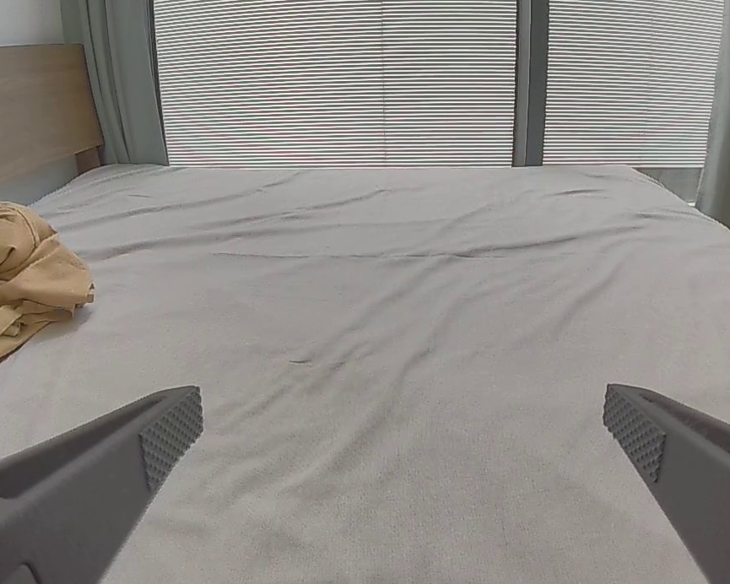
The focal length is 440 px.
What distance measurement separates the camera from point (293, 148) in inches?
61.87

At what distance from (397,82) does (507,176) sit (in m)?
0.54

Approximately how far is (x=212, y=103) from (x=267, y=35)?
0.34 m

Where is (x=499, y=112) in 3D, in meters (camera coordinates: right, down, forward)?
(0.492, -0.639, 1.450)

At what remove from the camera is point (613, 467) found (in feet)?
1.29

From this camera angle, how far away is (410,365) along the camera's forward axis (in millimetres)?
572

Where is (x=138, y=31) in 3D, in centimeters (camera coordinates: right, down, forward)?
(-83.3, -86.8, 127.4)

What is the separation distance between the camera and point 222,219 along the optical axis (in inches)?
40.95

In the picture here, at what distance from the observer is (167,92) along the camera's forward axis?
1502 mm

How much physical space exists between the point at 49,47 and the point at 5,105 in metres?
0.29

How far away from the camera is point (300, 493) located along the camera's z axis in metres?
0.42

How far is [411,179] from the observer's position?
1302 millimetres

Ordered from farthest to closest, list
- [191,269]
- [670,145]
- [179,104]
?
[179,104] > [670,145] > [191,269]

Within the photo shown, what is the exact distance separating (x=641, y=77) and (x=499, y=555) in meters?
1.54

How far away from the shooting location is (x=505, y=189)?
45.92 inches

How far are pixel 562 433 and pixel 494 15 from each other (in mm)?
1405

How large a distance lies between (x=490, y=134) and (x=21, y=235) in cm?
144.3

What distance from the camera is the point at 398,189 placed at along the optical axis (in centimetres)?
120.7

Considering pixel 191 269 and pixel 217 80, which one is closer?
pixel 191 269

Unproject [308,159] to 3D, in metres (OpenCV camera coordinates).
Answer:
(-0.218, -0.491, 1.587)

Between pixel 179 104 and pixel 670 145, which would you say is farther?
pixel 179 104

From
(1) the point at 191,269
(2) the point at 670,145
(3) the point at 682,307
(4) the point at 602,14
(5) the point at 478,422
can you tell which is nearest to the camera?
(5) the point at 478,422

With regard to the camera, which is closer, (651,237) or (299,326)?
(299,326)
